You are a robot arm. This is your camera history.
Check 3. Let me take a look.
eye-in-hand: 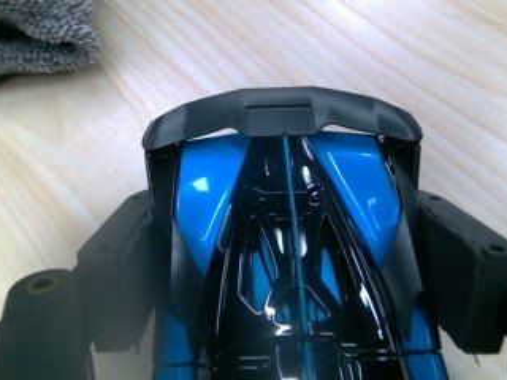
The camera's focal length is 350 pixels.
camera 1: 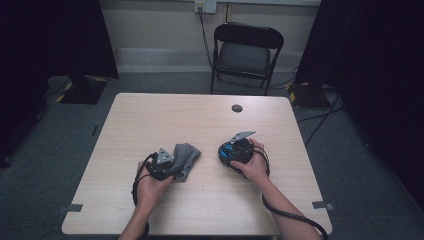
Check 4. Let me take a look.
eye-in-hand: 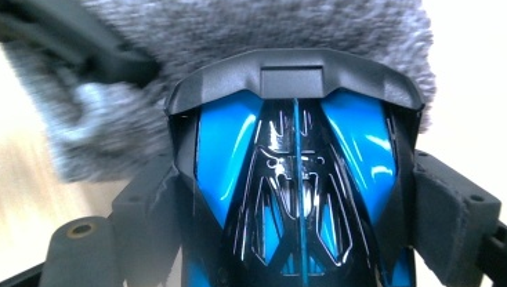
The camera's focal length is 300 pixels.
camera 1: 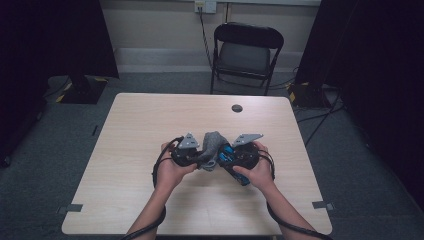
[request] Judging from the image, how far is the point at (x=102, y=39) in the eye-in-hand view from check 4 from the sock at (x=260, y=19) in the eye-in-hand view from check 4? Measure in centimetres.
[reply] 4.9 cm
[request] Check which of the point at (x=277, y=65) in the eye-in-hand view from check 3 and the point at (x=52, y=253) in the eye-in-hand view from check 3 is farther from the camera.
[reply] the point at (x=277, y=65) in the eye-in-hand view from check 3
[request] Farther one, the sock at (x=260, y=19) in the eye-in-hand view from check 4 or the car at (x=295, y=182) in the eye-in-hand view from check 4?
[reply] the sock
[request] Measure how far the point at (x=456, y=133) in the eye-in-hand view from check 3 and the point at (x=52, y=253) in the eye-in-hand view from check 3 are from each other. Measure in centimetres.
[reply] 14.5 cm
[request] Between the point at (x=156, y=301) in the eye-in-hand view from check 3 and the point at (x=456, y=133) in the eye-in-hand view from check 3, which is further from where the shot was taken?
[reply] the point at (x=456, y=133) in the eye-in-hand view from check 3
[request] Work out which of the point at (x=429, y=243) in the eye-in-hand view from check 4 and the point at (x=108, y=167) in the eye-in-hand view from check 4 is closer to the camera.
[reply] the point at (x=429, y=243) in the eye-in-hand view from check 4
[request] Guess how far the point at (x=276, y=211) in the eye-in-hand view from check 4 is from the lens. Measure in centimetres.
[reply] 7.5 cm
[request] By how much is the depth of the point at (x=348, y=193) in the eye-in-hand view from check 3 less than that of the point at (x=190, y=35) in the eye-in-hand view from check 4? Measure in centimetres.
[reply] 2.0 cm
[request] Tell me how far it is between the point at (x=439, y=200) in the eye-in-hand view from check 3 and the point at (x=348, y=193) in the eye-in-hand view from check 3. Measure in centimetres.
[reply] 2.7 cm
